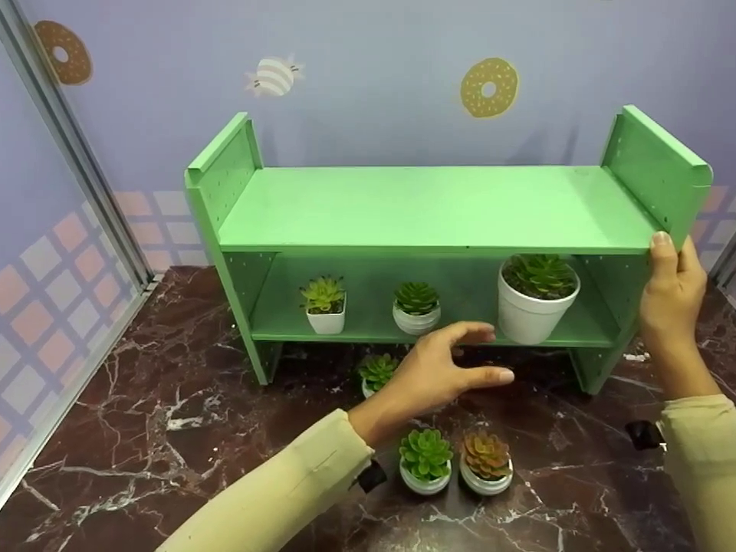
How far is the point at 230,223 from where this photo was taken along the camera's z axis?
0.486m

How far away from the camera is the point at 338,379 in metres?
0.635

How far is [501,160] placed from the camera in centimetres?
70.3

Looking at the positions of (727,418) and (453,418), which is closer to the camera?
(727,418)

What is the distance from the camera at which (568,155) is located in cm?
69.5

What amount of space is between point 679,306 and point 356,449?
345 mm

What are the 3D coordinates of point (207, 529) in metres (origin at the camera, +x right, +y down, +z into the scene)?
(-0.136, 0.215, 0.338)

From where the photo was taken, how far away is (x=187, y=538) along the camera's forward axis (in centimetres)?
33.7

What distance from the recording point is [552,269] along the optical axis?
462 mm

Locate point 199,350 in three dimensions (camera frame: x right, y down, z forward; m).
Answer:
(-0.290, 0.129, 0.693)

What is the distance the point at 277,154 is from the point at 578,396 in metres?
0.634

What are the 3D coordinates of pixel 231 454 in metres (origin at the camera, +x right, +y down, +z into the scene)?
(-0.186, 0.243, 0.544)

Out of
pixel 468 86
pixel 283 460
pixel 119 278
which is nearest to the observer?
pixel 283 460

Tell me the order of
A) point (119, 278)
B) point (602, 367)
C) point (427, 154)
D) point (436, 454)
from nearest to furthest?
1. point (436, 454)
2. point (602, 367)
3. point (427, 154)
4. point (119, 278)

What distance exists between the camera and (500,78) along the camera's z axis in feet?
2.045

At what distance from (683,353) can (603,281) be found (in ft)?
0.685

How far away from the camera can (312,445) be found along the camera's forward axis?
0.363 meters

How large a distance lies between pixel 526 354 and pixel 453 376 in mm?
316

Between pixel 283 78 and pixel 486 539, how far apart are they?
693 millimetres

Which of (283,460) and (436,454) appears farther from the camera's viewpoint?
(436,454)

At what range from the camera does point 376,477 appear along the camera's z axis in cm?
41.7

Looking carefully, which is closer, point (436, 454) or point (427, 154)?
point (436, 454)

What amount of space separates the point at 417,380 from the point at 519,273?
0.593 ft
